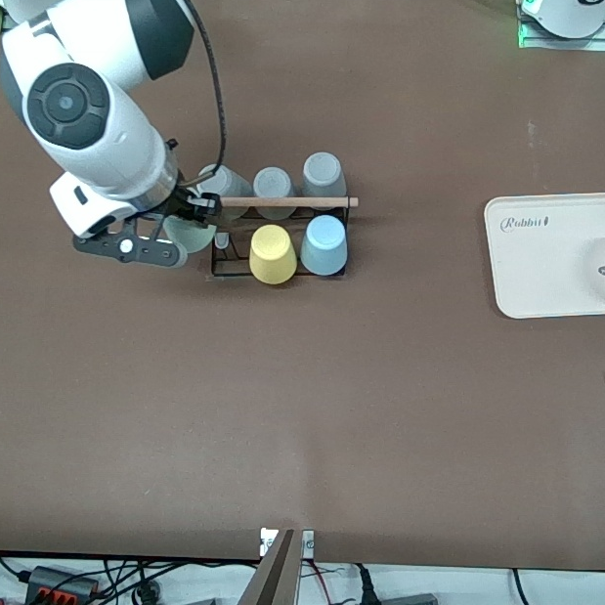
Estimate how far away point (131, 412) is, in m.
1.032
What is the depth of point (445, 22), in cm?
127.8
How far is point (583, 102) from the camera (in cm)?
121.4
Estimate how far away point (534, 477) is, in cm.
99.9
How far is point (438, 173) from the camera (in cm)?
117.0
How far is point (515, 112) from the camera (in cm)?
120.7
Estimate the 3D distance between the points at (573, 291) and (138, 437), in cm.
76.4
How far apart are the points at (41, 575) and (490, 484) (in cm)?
69.5
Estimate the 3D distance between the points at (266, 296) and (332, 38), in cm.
53.7
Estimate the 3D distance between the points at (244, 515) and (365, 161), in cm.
64.1
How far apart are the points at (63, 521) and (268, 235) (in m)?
0.542
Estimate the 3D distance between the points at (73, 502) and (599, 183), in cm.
104.6
